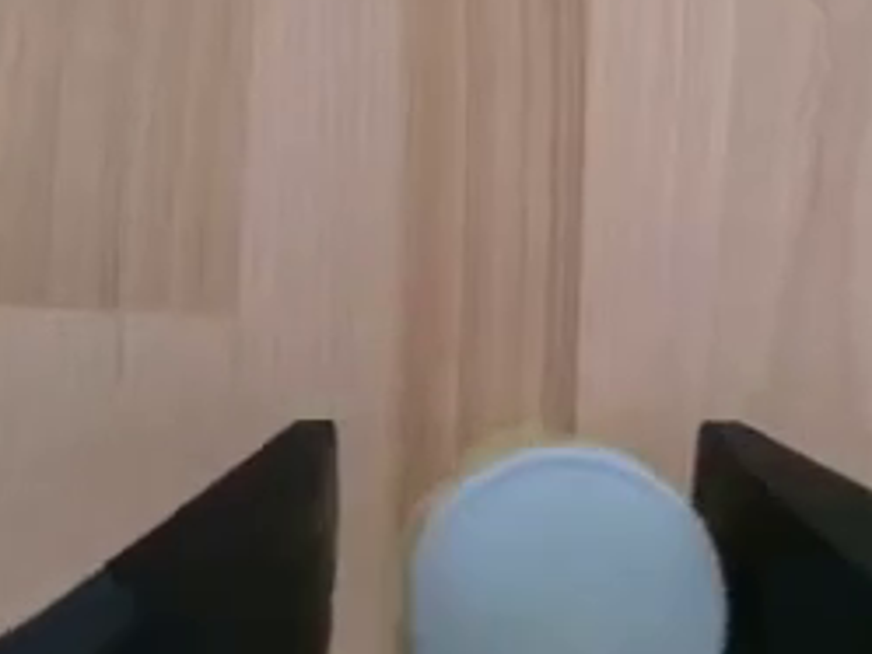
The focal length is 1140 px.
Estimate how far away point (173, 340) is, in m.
0.16
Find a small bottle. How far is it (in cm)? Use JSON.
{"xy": [569, 610], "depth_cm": 9.1}
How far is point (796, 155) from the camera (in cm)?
15.6
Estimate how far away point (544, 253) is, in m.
0.16
